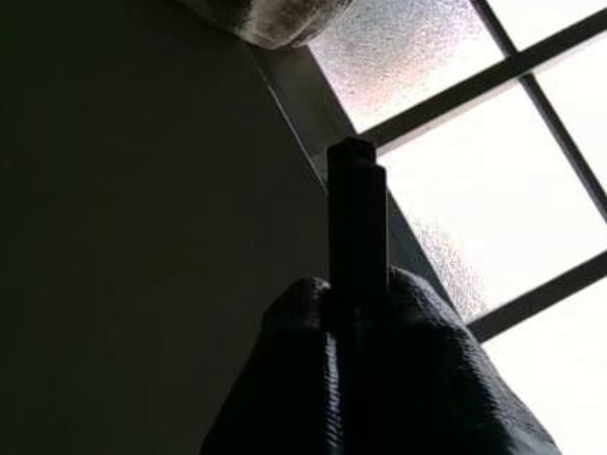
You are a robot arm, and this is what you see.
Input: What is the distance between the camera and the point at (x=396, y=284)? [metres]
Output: The camera is 0.088 m from the point at (x=396, y=284).
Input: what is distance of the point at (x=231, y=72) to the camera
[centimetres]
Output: I'd estimate 43.0 cm.
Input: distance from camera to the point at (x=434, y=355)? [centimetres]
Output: About 6.7 cm from the camera.
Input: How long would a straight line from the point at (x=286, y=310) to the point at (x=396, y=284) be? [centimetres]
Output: Somewhere around 1.7 cm.
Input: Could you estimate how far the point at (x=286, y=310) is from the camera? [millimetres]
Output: 85 mm.
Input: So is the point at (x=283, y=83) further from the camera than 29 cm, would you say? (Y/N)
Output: Y.
